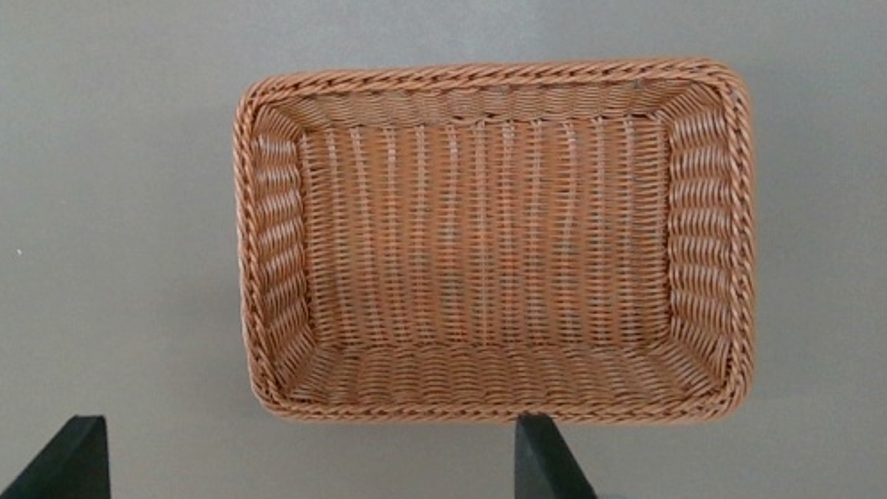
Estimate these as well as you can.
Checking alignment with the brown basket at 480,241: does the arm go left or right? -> Easy: right.
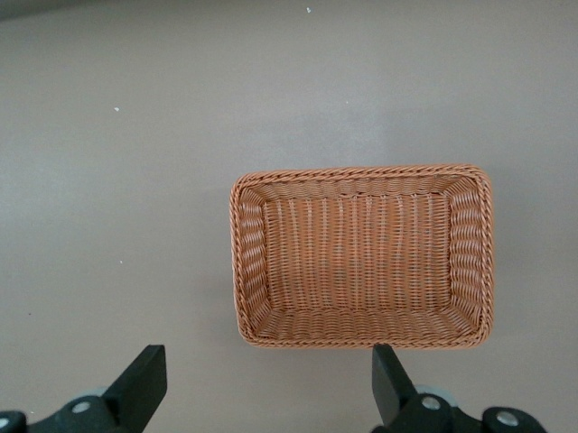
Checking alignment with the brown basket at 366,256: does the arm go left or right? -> Easy: right.
